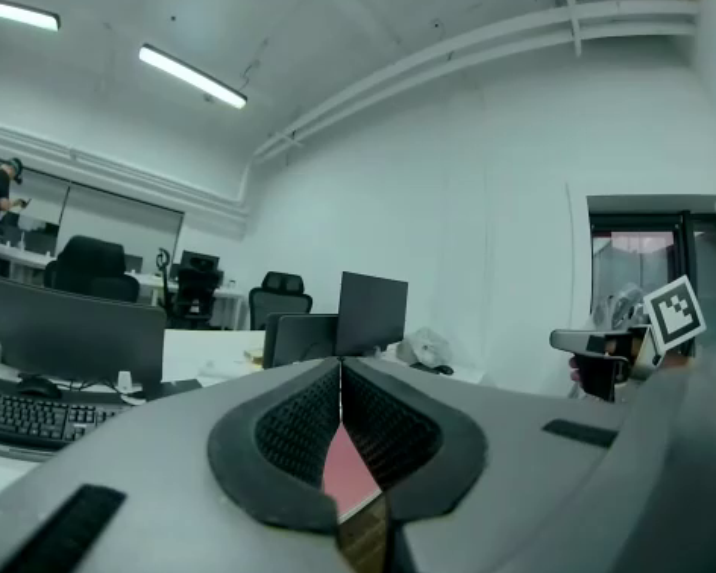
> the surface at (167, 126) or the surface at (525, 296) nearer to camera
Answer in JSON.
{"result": "surface at (525, 296)"}
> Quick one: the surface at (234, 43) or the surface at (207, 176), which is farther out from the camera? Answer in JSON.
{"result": "surface at (207, 176)"}
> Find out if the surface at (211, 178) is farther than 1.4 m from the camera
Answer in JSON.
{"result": true}
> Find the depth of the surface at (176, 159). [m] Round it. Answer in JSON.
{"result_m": 2.3}
